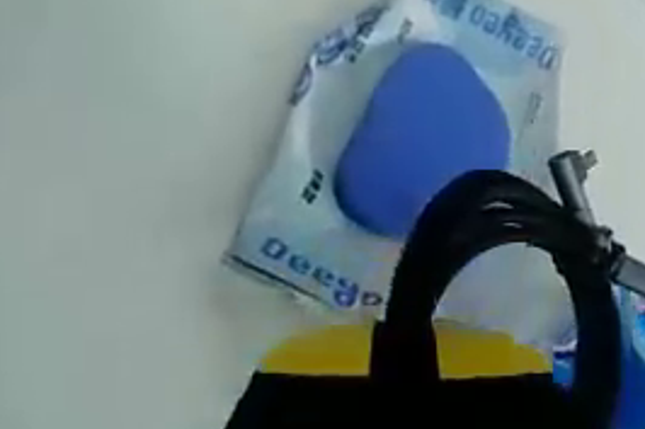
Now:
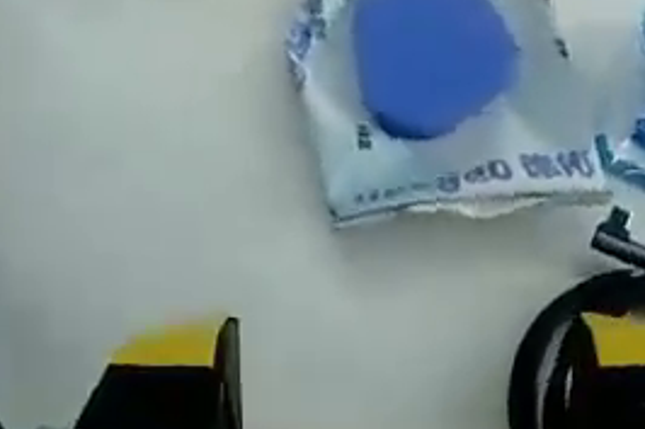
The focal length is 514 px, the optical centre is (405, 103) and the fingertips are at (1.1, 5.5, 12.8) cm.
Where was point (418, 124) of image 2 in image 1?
[366, 211]
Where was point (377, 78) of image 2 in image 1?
[365, 139]
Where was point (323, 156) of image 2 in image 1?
[269, 178]
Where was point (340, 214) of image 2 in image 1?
[239, 252]
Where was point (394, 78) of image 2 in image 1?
[377, 151]
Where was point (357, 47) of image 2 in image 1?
[373, 97]
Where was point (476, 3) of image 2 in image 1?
[496, 130]
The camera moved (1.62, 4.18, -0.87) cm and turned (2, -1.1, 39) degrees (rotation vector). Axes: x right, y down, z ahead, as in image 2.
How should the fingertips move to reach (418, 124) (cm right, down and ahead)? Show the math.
In image 1: (366, 211)
Lens distortion: small
Without the rotation = (366, 211) rotated by (-2, 1.1, -39) degrees = (458, 226)
Shift in y = 226 - 124 = 102 px
Pixels from centre = 226 - 103 = 123 px
Depth = (focal length * move down - pixels from centre * move ahead) / shift = (514 * 4.18 - 123 * (-0.87)) / 102 = (2148.52 - (-107.01)) / 102 = 2255.53 / 102 = 22.1 cm
Right of the camera = (x - centre x) * depth / focal length = (418 - 405) * 22.1 / 514 = 0.6 cm
Down from the camera = (y - centre y) * depth / focal length = (124 - 103) * 22.1 / 514 = 0.9 cm
From the fingertips = (right, down, depth) - fingertips = (0.6, 0.9, 22.1) - (1.1, 5.5, 12.8) = (-0.5, -4.6, 9.3) cm
Between the fingers? no
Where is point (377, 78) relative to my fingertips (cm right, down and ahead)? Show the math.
In image 1: (365, 139)
Lens distortion: small
Without the rotation = (365, 139) rotated by (-2, 1.1, -39) degrees = (412, 170)
Shift in y = 170 - 78 = 92 px
Pixels from centre = 170 - 103 = 67 px
Depth = (focal length * move down - pixels from centre * move ahead) / shift = (514 * 4.18 - 67 * (-0.87)) / 92 = (2148.52 - (-58.29)) / 92 = 2206.81 / 92 = 24.0 cm
Right of the camera = (x - centre x) * depth / focal length = (377 - 405) * 24.0 / 514 = -1.3 cm
Down from the camera = (y - centre y) * depth / focal length = (78 - 103) * 24.0 / 514 = -1.2 cm
From the fingertips = (right, down, depth) - fingertips = (-1.3, -1.2, 24.0) - (1.1, 5.5, 12.8) = (-2.4, -6.7, 11.2) cm
Between the fingers? no
